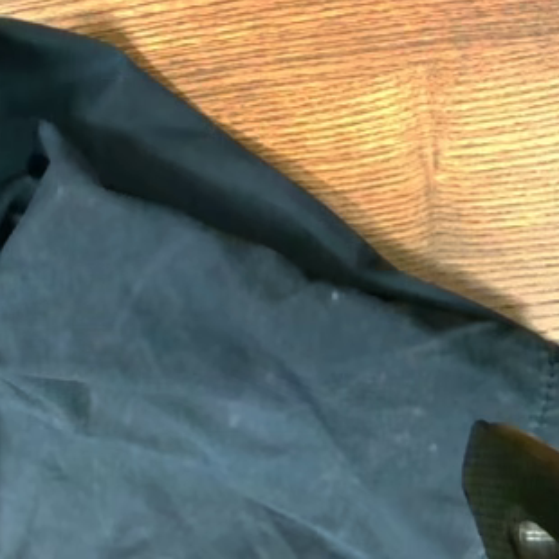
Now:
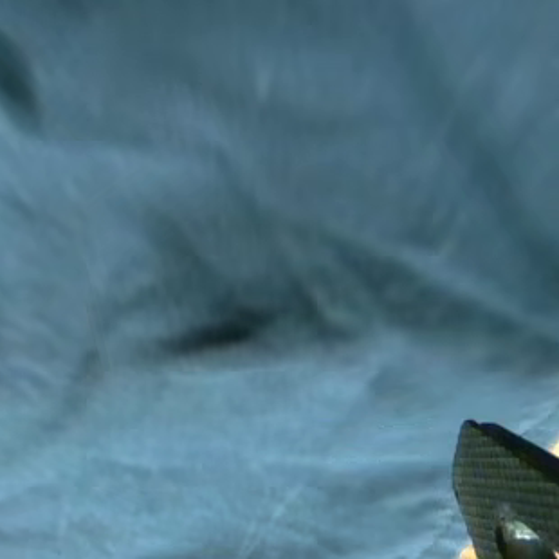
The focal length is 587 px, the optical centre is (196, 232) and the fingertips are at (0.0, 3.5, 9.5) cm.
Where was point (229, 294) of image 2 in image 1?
[201, 550]
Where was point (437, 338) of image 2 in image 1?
out of view
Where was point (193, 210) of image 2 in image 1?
[181, 487]
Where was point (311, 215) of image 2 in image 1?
[259, 498]
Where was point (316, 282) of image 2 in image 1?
[261, 544]
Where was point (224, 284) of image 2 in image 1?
[198, 541]
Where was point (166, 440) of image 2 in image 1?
out of view
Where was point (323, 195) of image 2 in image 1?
[268, 487]
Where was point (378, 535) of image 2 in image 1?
out of view
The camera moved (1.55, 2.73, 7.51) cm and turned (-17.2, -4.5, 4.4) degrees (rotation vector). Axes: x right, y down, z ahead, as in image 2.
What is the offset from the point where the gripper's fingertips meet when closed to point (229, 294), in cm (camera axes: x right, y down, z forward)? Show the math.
In image 1: (201, 550)
Lens distortion: small
Corrected for the turn = (201, 550) rotated by (17.2, 4.5, -4.4) degrees = (260, 347)
Shift in y = 347 − 294 = 53 px
Pixels from centre = 347 − 232 = 115 px
Depth = (focal length × move down − pixels from centre × move ahead) / shift = (587 × 2.73 − 115 × 7.51) / 53 = (1602.51 − 863.65) / 53 = 738.86 / 53 = 13.9 cm
Right of the camera = (x − centre x) × depth / focal length = (229 − 196) × 13.9 / 587 = 0.8 cm
Down from the camera = (y − centre y) × depth / focal length = (294 − 232) × 13.9 / 587 = 1.5 cm
Offset = (right, down, depth) − fingertips = (0.8, 1.5, 13.9) − (0.0, 3.5, 9.5) = (0.8, -2.0, 4.4) cm
Between the fingers? no
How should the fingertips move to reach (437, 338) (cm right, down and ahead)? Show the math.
In image 1: out of view, so can't triangulate
Depth by eye ≈ 13.9 cm
Right of the camera = (x − centre x) × depth / focal length = (437 − 196) × 13.9 / 587 = 5.7 cm
Down from the camera = (y − centre y) × depth / focal length = (338 − 232) × 13.9 / 587 = 2.5 cm
Offset = (right, down, depth) − fingertips = (5.7, 2.5, 13.9) − (0.0, 3.5, 9.5) = (5.7, -1.0, 4.4) cm
Between the fingers? no
